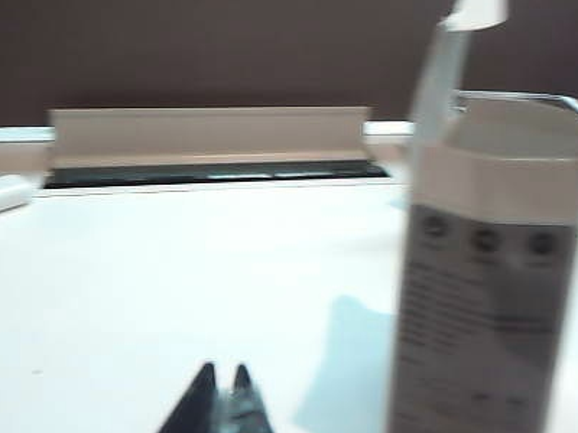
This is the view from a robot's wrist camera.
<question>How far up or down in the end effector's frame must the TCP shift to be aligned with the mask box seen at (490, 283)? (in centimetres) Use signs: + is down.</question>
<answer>12.6</answer>
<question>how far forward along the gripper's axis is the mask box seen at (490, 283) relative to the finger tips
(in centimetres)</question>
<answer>16.0</answer>
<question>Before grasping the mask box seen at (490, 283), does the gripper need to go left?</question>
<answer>no</answer>
